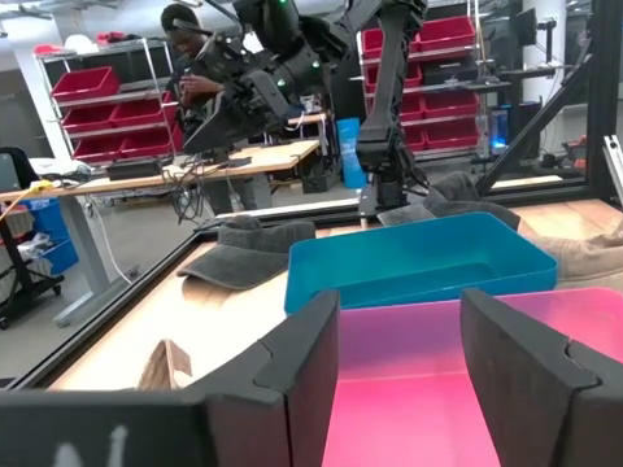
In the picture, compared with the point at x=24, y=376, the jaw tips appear higher.
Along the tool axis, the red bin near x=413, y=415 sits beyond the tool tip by 17 centimeters.
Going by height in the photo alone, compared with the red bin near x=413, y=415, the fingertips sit higher.
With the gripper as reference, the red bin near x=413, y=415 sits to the right.
